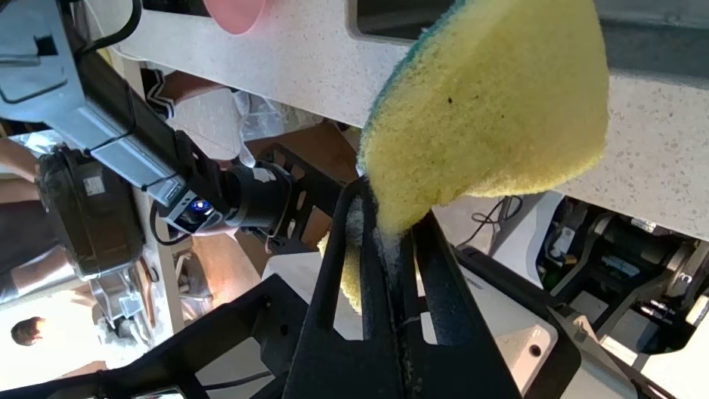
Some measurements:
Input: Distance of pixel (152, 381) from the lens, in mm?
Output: 325 mm.
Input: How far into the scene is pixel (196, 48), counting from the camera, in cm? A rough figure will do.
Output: 82 cm.
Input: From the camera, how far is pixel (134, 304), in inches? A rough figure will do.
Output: 66 in.
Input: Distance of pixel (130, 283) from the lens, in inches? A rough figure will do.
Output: 65 in.
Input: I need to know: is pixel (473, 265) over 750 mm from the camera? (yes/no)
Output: No.
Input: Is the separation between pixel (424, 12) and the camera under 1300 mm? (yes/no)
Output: Yes.
